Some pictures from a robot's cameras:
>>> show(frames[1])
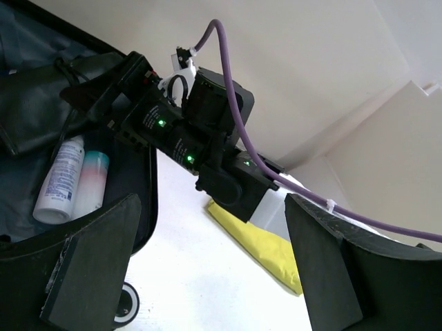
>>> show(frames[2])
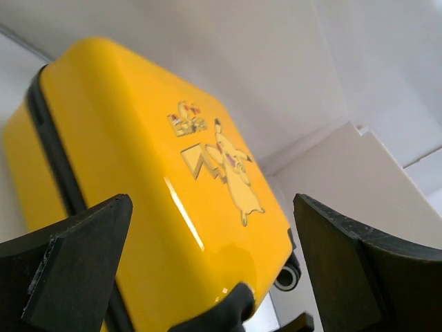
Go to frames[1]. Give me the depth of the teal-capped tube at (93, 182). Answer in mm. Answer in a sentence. The camera is 407 mm from the teal-capped tube at (93, 182).
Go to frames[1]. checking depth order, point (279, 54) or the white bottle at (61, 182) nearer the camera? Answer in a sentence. The white bottle at (61, 182) sits closer.
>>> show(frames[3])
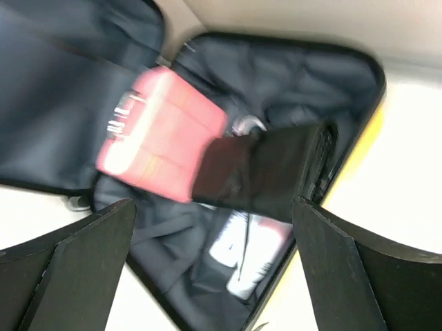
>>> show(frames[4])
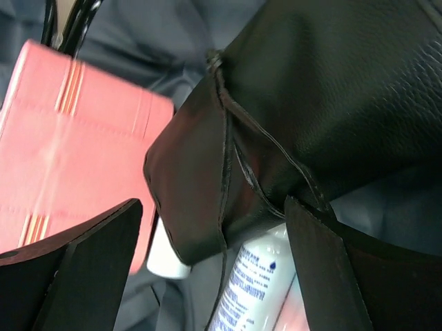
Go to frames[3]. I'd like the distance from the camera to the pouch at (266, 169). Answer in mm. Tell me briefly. Roughly 329 mm.
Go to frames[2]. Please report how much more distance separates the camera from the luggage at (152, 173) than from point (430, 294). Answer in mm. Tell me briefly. Close to 205 mm.
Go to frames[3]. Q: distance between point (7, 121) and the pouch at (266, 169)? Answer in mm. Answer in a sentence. I get 457 mm.
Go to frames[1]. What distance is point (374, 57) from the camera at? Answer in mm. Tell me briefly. Close to 747 mm.
